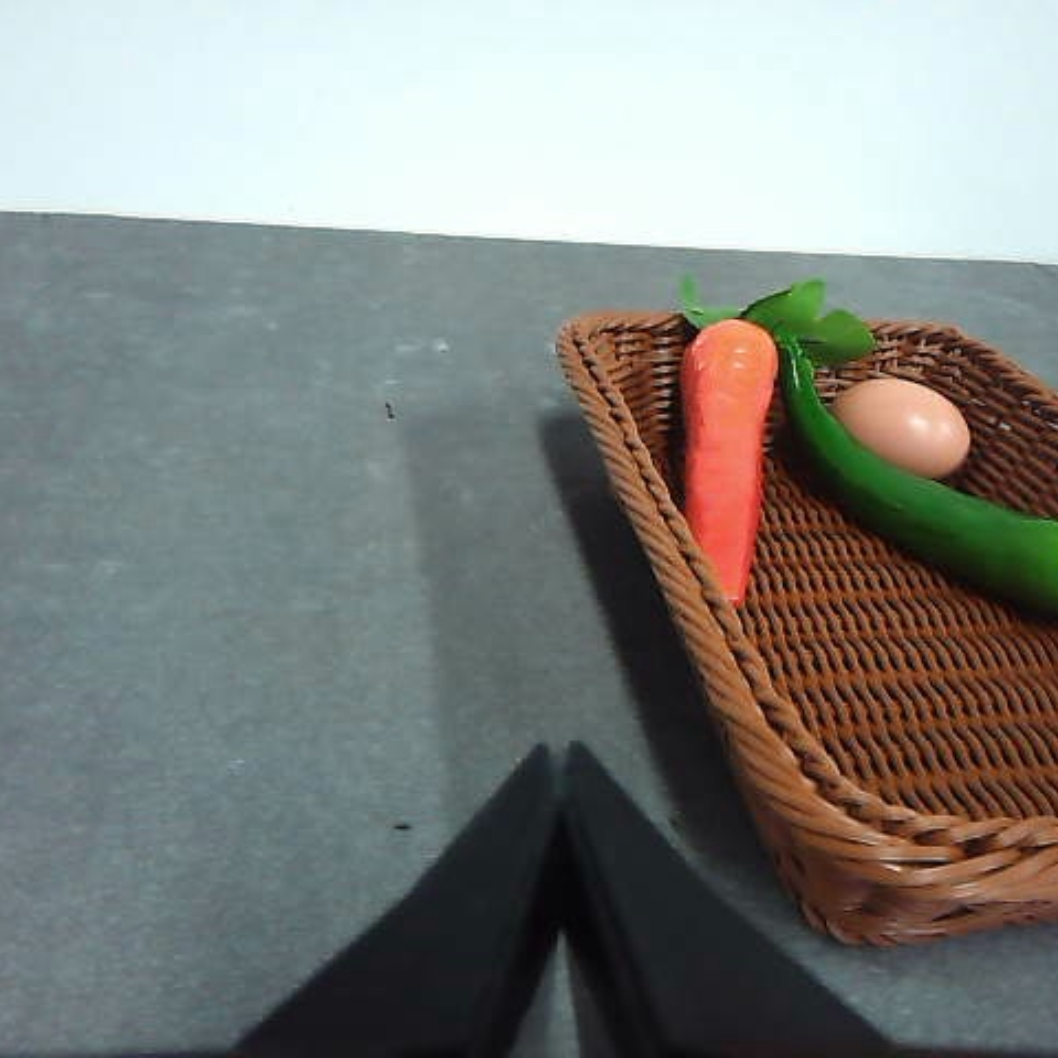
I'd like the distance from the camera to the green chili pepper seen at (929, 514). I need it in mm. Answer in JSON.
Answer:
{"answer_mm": 372}
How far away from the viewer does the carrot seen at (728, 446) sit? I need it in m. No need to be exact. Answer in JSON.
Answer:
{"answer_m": 0.37}
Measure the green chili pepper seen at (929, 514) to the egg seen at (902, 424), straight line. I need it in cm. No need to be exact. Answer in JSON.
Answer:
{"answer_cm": 5}
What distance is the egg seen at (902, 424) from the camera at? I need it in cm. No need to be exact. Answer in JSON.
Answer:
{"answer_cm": 41}
